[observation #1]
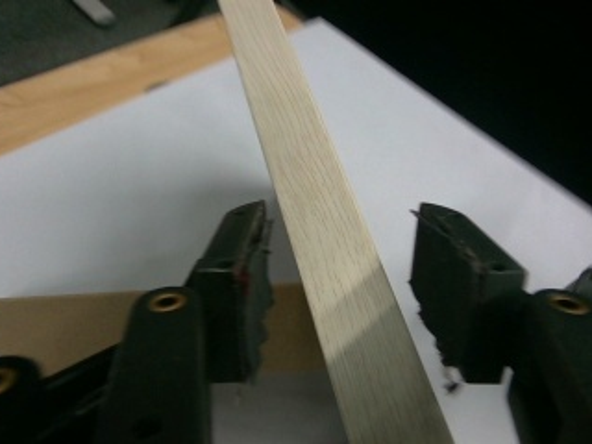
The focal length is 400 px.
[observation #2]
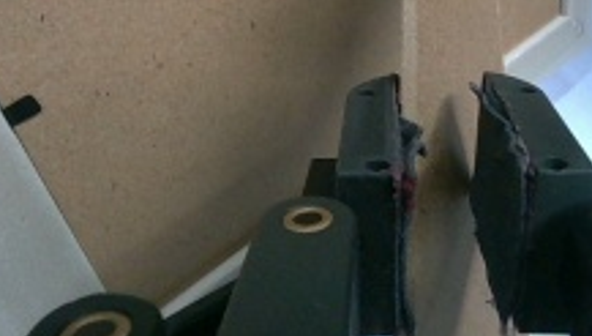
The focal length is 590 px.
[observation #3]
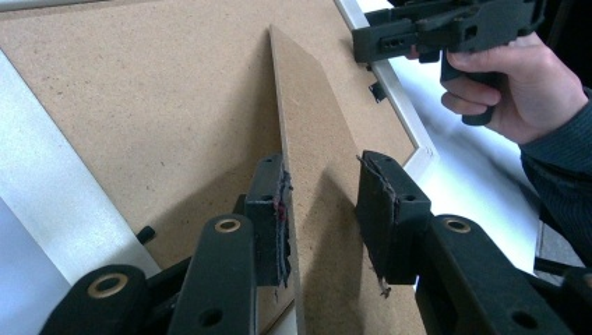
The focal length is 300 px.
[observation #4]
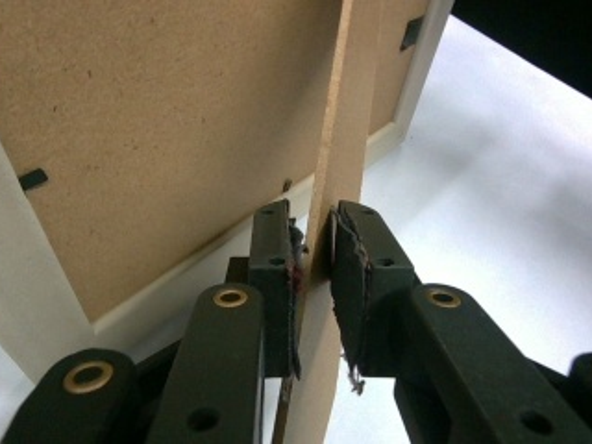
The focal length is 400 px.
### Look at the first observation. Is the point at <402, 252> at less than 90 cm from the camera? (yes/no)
Yes

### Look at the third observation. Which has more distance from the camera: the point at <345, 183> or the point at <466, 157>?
The point at <466, 157>

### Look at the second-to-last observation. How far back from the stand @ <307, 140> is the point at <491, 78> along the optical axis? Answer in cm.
Approx. 10.9 cm

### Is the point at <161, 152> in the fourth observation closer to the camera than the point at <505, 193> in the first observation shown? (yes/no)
Yes

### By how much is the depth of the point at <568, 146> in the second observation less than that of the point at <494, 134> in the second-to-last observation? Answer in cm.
29.3 cm

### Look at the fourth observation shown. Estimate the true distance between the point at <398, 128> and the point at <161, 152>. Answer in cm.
Approx. 18.9 cm

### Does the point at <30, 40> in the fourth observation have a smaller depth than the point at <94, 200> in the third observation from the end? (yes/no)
Yes

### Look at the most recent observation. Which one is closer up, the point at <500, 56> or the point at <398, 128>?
The point at <398, 128>

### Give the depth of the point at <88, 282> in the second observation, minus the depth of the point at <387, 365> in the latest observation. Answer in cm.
9.6 cm

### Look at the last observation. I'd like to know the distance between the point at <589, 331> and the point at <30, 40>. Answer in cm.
Approx. 28.6 cm

